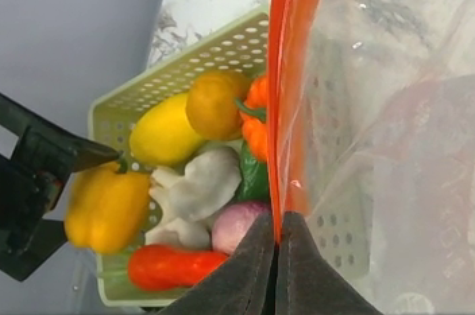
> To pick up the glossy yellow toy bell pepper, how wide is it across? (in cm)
6.7 centimetres
